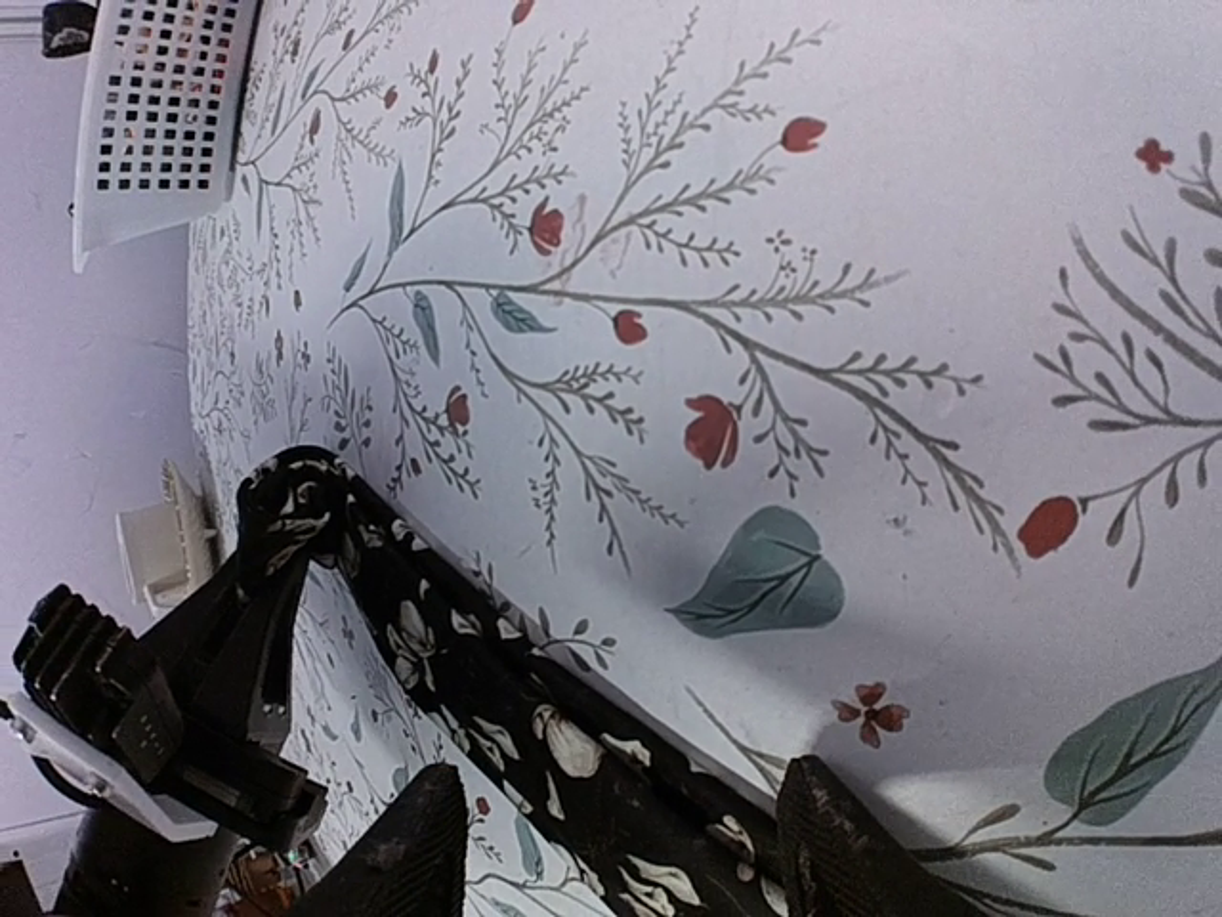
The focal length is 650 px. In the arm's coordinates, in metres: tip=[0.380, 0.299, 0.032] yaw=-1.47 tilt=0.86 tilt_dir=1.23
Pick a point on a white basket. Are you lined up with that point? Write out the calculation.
White basket: at (167, 58)
Where the gripper would land if lowered vertically: (710, 735)
Error right in the picture ≈ -0.332 m
Error up in the picture ≈ 0.272 m
Picture right, in the arm's axes = (cos(yaw), sin(yaw)) = (cos(-1.47), sin(-1.47)) = (0.101, -0.995)
Picture up, in the arm's axes = (-sin(yaw), cos(yaw)) = (0.995, 0.101)
Move = error right * picture right + error up * picture up = -0.332 * (0.101, -0.995) + 0.272 * (0.995, 0.101) = (0.237, 0.358) m
Goal = tip + move = (0.380, 0.299) + (0.237, 0.358) = (0.617, 0.657) m
Distance to move = sqrt(0.237^2 + 0.358^2) = 0.429 m
Lined up (within 0.02 m)? 0.429 >= 0.02, so no
